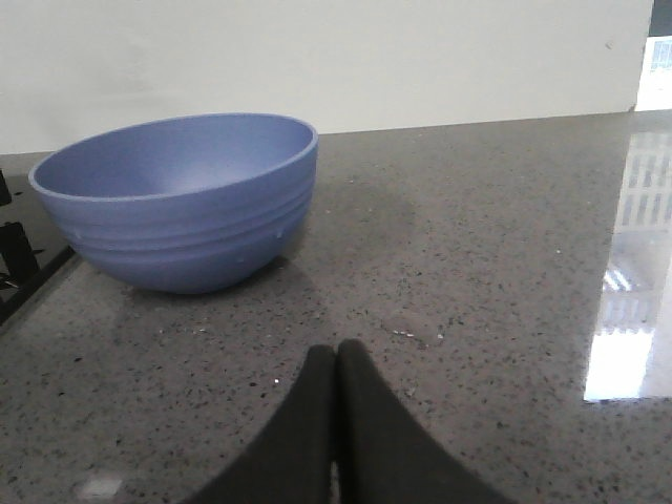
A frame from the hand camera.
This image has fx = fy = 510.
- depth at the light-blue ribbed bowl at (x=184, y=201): 22 cm
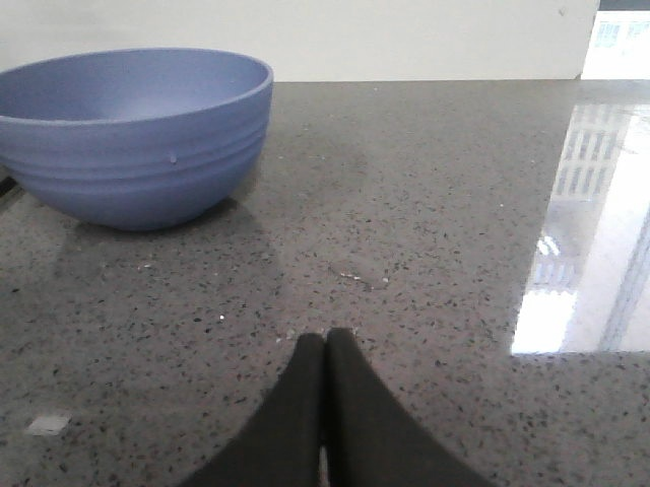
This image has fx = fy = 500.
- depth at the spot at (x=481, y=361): 19 cm
